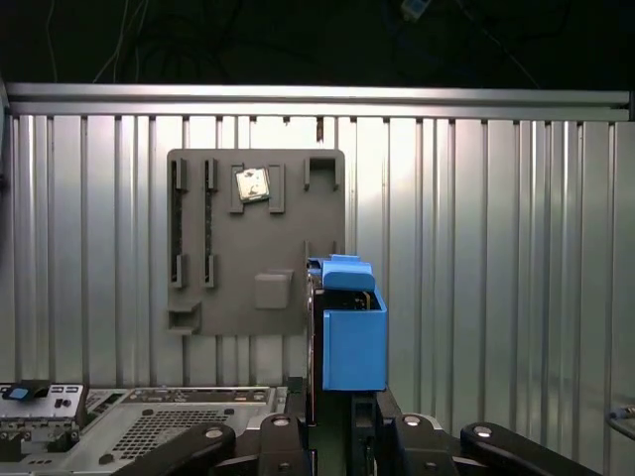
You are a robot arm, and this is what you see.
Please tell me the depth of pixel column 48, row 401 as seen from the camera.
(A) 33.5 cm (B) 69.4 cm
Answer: (A) 33.5 cm
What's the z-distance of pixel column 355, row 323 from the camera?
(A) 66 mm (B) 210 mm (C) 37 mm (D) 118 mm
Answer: (D) 118 mm
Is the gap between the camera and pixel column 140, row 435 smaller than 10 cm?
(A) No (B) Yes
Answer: (A) No
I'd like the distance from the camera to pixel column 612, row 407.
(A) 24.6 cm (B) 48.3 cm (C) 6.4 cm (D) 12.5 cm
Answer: (B) 48.3 cm
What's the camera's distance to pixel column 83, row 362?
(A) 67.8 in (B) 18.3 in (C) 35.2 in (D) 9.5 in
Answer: (B) 18.3 in
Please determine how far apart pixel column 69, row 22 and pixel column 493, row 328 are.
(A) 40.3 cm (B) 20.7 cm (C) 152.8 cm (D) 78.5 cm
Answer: (C) 152.8 cm
